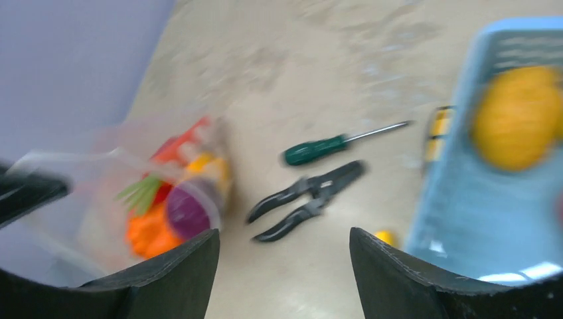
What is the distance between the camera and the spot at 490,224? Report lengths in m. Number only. 0.262
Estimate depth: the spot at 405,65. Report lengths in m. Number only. 0.347
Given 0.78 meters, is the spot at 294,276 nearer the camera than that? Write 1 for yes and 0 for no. 1
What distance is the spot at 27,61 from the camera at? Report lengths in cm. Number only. 51.8
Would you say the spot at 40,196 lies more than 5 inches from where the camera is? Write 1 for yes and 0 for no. 1
